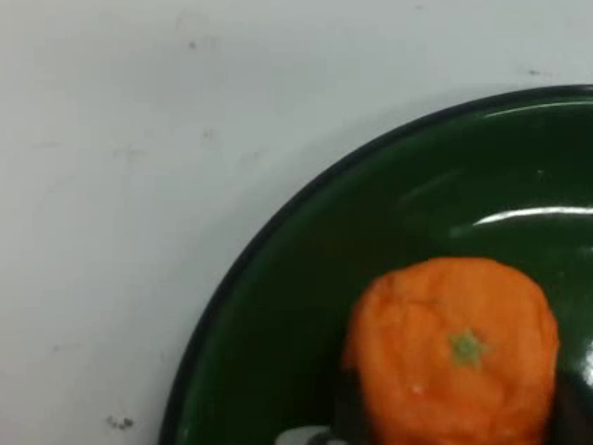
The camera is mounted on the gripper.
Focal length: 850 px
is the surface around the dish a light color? Yes, it's white.
What's the distance to pixel [224, 416] from the camera position, in centimetres? A rough figure will do. Answer in JSON. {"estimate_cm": 23}
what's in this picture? A wrist-level view of a white, slightly marked surface with a glossy dark green dish holding a bright orange, fruit-like item with a small green spot on top.
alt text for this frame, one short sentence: An orange fruit-like object in a round dark green dish on a white surface.
How far is the orange at [454, 373] from where the picture was taken, in centimetres? A rough figure will do. Answer in JSON. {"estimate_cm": 17}
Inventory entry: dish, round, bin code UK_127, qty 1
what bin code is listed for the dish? UK_127
